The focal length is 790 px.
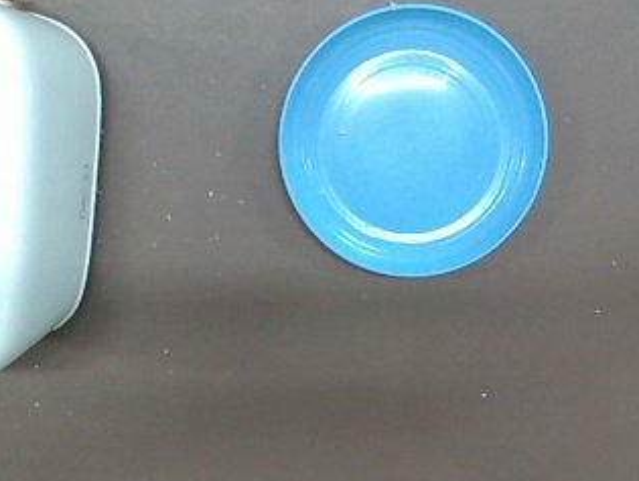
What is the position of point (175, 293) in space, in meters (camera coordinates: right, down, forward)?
(-0.110, 0.041, 0.609)

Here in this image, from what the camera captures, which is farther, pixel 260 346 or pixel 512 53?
pixel 260 346

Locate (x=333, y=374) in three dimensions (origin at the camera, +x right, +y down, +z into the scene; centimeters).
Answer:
(1.2, 10.7, 62.4)

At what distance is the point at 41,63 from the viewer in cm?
45.5

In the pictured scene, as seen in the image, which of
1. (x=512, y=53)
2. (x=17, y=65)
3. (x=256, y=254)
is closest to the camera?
(x=17, y=65)

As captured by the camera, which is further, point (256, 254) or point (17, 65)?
point (256, 254)

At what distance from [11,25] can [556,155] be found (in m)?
0.393

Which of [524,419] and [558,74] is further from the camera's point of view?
[524,419]

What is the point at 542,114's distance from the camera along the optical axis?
566 millimetres

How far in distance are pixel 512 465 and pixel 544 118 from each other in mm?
286

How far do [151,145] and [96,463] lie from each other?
0.256 m

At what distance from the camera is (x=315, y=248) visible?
60.8 cm

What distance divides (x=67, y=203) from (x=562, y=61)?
14.71 inches

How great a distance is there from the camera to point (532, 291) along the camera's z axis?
0.620 meters

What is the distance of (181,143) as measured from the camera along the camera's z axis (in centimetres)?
59.3

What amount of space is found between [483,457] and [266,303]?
221 millimetres

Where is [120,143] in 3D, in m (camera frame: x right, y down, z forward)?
(-0.146, -0.072, 0.591)

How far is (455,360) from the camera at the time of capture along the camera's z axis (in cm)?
62.6

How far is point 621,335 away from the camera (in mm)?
628

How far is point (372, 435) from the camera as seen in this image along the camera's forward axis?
63.3 centimetres

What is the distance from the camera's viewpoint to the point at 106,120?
588 mm

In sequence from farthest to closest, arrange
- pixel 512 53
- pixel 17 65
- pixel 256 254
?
pixel 256 254
pixel 512 53
pixel 17 65

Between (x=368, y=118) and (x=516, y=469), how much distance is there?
12.36 inches
